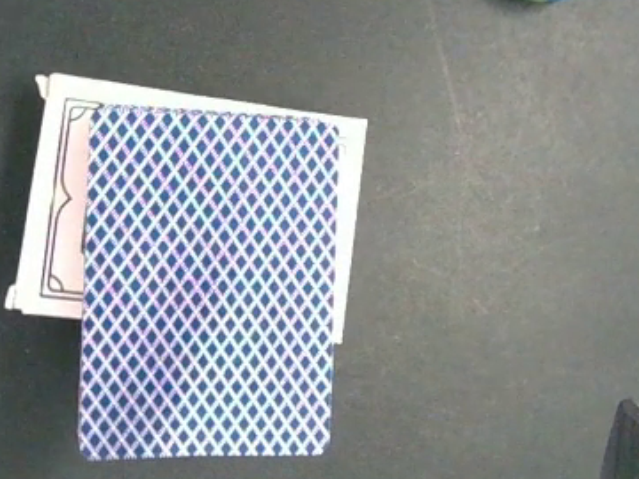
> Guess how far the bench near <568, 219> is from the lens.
23.8 centimetres
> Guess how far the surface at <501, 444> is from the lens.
23.5 centimetres
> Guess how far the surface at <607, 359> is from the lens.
24.4 centimetres
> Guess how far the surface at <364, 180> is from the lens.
22.0 centimetres
